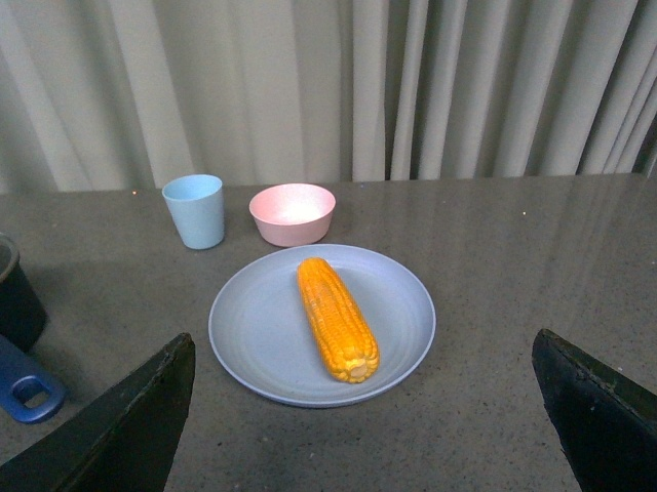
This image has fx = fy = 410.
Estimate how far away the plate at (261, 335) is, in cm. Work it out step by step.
Actual size ≈ 21.7 cm
Edges: (208, 325), (435, 325)
Size in pixels = 435 - 208 = 227 px
Depth = focal length · actual size / size in pixels = 410 · 21.7 / 227 = 39.2 cm
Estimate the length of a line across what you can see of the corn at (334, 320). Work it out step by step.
Actual size ≈ 4.9 cm
Edges: (312, 331), (359, 308)
Size in pixels = √((359 - 312)² + (331 - 308)²) = 52 px
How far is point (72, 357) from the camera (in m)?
0.40
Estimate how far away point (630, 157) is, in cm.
71.2
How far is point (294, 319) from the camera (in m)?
0.43
